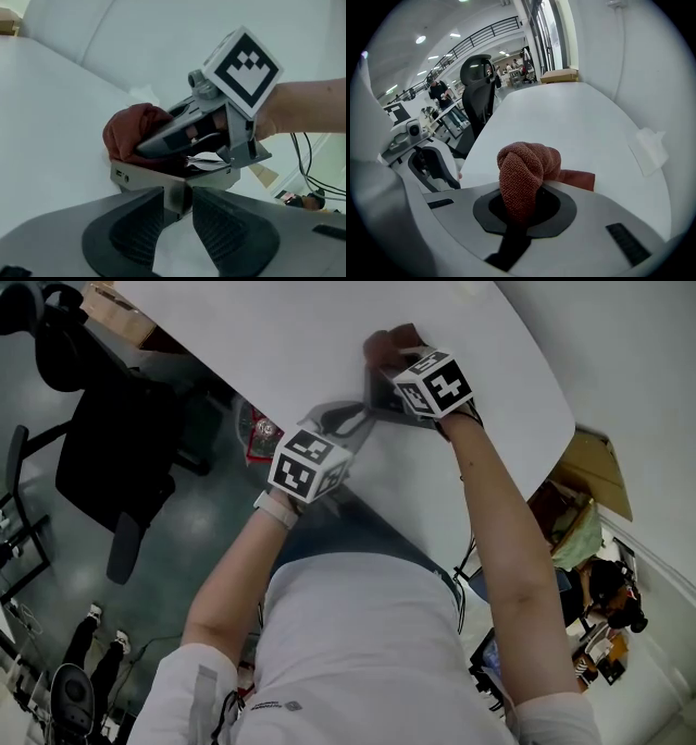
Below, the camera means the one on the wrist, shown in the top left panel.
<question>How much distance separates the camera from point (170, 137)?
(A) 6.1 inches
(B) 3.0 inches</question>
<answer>A</answer>
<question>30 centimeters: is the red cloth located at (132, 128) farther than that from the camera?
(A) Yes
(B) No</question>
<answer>B</answer>
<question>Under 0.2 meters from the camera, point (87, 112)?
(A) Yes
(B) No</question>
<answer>B</answer>
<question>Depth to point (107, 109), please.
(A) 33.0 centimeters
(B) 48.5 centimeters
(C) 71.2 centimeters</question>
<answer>A</answer>
